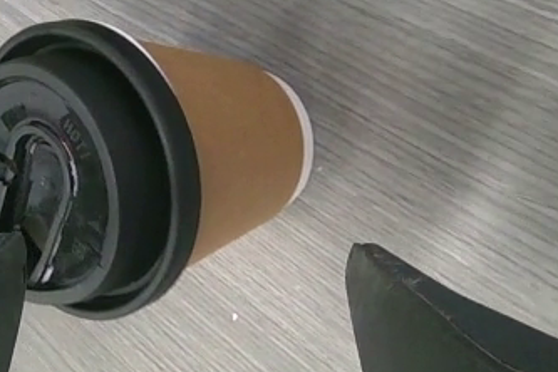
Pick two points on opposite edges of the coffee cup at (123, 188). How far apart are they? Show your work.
Physical size ≈ 8.2 cm
Edge pixels: (90, 317), (162, 44)
Size in the image = √((162 - 90)² + (317 - 44)²) = 282 px
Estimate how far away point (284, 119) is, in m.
0.229
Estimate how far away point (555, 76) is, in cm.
19.6
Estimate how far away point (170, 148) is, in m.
0.167
